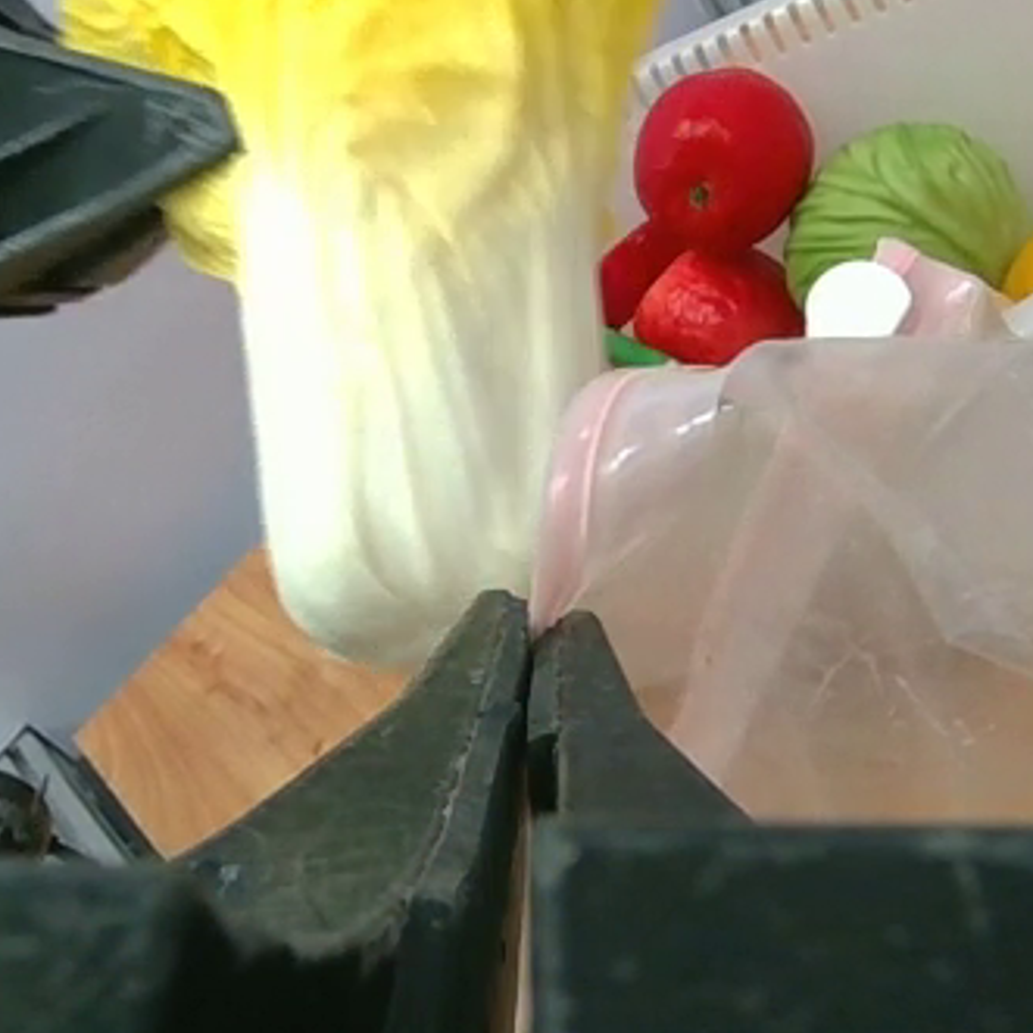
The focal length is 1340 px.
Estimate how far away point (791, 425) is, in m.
0.161
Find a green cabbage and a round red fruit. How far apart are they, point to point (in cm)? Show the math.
Green cabbage: pixel (909, 185), depth ≈ 53.0 cm
Round red fruit: pixel (725, 132), depth ≈ 55.4 cm
Offset across the image ≈ 7.5 cm
Depth offset = 55.4 - 53.0 = 2.4 cm
Total distance = √(offset across the image² + depth offset²) = √(7.5² + 2.4²) = 7.9 cm
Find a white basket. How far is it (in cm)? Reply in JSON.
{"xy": [1028, 23], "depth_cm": 53.2}
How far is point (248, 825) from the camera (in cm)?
8.7
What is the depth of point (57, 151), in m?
0.315
